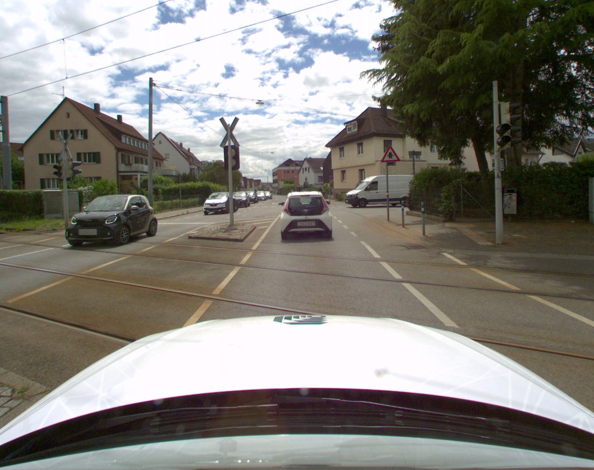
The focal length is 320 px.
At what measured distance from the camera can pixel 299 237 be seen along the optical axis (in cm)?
1023

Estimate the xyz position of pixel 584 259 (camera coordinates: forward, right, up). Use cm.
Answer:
(654, 573, -46)

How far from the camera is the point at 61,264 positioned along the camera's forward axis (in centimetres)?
740

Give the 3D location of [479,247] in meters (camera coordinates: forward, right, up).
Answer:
(7.95, 4.45, -0.27)

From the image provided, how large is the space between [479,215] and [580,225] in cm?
267

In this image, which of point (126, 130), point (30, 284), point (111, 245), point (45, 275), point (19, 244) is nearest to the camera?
point (30, 284)

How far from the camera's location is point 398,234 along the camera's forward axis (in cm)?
1042

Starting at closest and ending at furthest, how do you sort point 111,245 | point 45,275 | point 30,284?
point 30,284, point 45,275, point 111,245

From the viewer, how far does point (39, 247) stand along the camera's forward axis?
9.84 meters

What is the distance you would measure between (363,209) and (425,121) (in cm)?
1192

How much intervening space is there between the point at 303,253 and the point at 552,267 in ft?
16.4

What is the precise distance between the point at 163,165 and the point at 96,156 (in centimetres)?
1684

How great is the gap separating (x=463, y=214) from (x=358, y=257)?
20.7 feet

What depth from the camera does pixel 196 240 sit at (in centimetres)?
1042

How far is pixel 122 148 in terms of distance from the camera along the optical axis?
38.0 meters

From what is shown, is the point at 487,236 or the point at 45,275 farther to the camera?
the point at 487,236

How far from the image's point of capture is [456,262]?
677 cm

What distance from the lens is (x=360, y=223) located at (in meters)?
14.0

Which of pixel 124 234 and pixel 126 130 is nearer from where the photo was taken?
pixel 124 234

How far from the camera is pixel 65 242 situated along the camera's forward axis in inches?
424

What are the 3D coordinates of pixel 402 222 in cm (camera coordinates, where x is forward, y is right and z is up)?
(1190, 389, 48)

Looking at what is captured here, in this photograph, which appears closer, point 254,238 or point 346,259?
point 346,259

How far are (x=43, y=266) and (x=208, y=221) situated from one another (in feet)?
33.0
